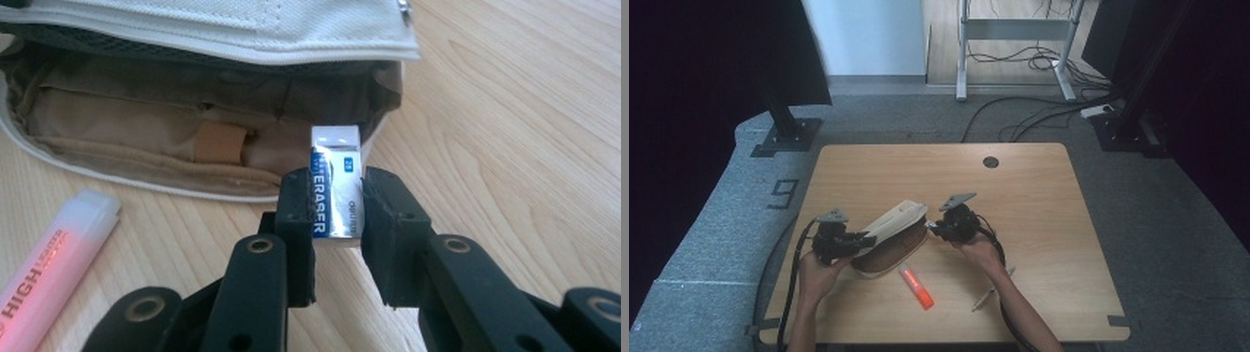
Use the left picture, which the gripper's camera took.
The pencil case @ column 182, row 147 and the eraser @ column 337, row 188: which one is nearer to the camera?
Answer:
Of the pencil case @ column 182, row 147 and the eraser @ column 337, row 188, the one in front from the camera's view is the eraser.
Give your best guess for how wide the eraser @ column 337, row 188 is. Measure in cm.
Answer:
A gripper closing on the eraser @ column 337, row 188 needs an opening of about 1.4 cm.
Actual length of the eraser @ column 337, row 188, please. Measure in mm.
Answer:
At full length, the eraser @ column 337, row 188 measures close to 35 mm.
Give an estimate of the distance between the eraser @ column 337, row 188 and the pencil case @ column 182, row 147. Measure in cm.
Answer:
The segment joining the eraser @ column 337, row 188 and the pencil case @ column 182, row 147 has a length of 11.2 cm.
